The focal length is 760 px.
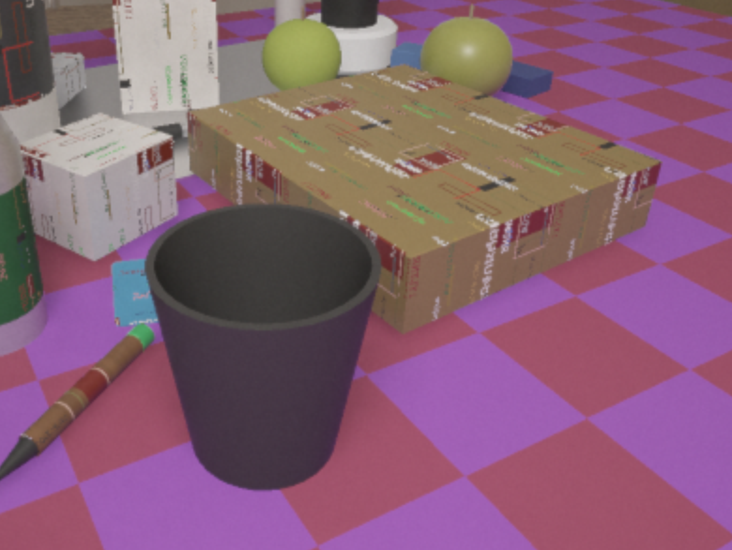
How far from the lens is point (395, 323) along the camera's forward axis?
33.9 cm

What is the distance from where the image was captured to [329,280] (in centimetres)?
27.7

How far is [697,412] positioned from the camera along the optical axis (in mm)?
317

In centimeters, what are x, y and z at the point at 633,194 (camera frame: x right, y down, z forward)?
(13.5, -4.2, 41.0)

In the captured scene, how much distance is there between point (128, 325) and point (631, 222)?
264 mm

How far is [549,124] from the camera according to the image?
0.448 meters

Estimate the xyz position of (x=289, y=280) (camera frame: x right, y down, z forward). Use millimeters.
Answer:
(-29, 2, 285)

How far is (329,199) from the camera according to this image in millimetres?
354

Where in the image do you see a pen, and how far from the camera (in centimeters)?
[74, 400], 27.8 centimeters

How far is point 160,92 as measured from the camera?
0.534 m

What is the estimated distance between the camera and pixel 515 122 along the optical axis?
0.448 m

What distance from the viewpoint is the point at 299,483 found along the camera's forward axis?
26.8 centimetres
